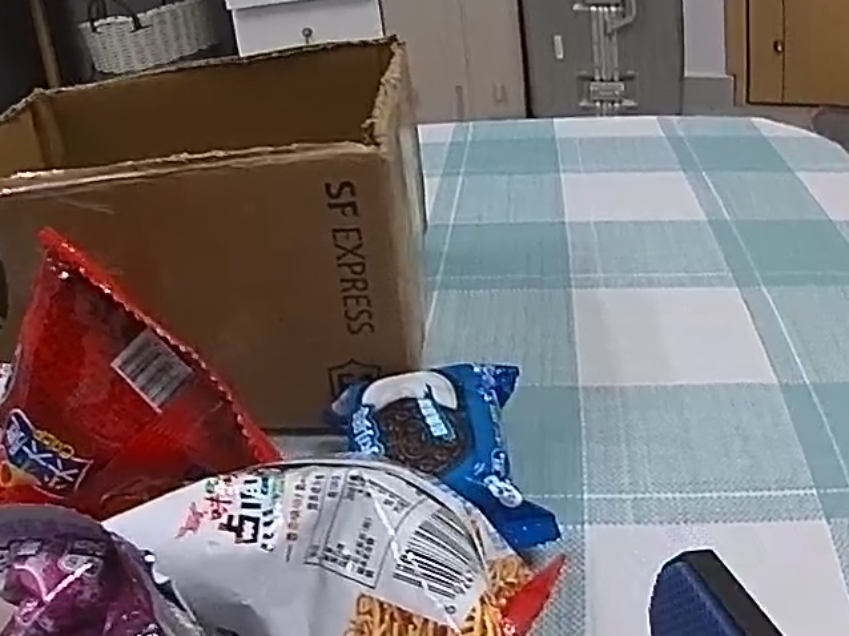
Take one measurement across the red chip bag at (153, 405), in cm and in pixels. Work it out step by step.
True size ≈ 7.3 cm
Opposite edges: (9, 366), (268, 436)
Apparent size = sqrt((268 - 9)^2 + (436 - 366)^2) = 268 px
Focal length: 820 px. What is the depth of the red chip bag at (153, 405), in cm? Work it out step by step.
Distance = focal length * true size / apparent size = 820 * 7.3 / 268 = 22.3 cm
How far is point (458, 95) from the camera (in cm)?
183.0
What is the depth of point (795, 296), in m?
0.322
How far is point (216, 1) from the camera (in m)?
2.050
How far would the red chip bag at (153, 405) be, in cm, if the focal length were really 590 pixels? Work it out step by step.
Distance = focal length * true size / apparent size = 590 * 7.3 / 268 = 16.1 cm
